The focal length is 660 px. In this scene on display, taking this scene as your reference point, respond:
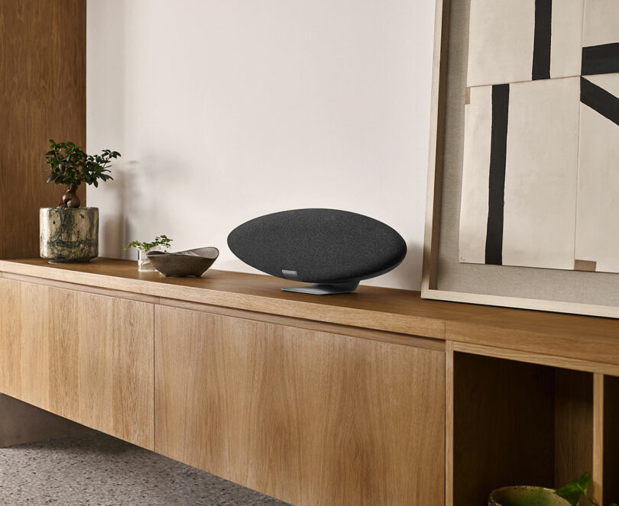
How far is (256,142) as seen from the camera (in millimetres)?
1904

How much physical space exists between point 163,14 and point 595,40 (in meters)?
1.46

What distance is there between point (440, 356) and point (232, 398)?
528 mm

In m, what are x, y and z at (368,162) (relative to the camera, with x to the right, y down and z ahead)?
(0.15, -0.22, 1.65)

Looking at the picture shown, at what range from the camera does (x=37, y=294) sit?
1.98m

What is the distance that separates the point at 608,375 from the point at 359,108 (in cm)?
94

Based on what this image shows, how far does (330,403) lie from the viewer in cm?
125

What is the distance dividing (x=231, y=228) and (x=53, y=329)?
590mm

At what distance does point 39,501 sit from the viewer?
1.91m

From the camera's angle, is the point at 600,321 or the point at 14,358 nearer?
the point at 600,321

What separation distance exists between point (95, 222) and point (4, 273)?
33cm

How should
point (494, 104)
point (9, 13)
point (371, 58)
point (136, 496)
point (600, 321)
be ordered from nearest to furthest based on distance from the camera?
point (600, 321), point (494, 104), point (371, 58), point (136, 496), point (9, 13)

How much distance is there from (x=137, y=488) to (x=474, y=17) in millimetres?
1617

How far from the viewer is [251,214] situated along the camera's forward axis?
6.29 feet

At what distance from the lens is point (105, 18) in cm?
242

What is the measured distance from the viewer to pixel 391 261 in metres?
1.34

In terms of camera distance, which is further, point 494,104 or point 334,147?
point 334,147

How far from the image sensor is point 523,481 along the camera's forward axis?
1.26 metres

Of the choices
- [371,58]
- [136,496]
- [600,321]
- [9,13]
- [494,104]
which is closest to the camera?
[600,321]

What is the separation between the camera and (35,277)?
201cm

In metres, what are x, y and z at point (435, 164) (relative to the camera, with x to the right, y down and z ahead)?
(0.26, -0.18, 1.37)

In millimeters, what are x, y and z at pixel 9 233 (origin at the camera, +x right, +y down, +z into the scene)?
(-1047, -67, 2314)

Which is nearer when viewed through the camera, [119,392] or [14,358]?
[119,392]
